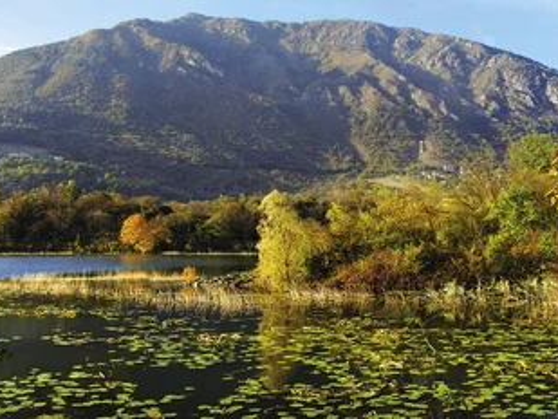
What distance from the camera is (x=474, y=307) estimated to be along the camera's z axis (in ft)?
78.4

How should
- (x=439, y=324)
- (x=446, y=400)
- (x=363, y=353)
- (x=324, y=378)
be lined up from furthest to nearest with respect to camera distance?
(x=439, y=324) → (x=363, y=353) → (x=324, y=378) → (x=446, y=400)

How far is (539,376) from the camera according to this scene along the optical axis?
12356 mm

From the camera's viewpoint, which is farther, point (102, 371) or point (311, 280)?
point (311, 280)

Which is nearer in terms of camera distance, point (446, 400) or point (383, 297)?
point (446, 400)

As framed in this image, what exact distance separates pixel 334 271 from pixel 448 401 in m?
20.7

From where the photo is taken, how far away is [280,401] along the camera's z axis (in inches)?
432

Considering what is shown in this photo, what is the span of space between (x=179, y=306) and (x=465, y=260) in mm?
12144

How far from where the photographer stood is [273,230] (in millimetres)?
31457

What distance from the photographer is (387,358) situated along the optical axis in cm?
1424

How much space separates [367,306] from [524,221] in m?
8.83

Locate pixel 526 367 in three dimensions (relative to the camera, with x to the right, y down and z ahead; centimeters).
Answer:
(472, 302, 1299)

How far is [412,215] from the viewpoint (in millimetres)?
31006

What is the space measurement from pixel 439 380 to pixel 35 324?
1354 centimetres

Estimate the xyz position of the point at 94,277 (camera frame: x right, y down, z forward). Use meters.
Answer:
(-10.23, 3.78, 39.71)

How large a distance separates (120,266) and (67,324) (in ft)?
103

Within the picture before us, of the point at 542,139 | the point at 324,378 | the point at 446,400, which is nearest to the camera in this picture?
the point at 446,400

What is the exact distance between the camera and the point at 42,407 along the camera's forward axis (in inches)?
431

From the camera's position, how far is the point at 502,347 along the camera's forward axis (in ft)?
50.8

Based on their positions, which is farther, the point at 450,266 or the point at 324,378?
the point at 450,266

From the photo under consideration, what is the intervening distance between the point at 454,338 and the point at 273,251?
1473cm

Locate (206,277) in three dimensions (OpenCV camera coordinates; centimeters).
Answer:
(-412, 390, 4049)

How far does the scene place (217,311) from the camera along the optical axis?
79.6 ft
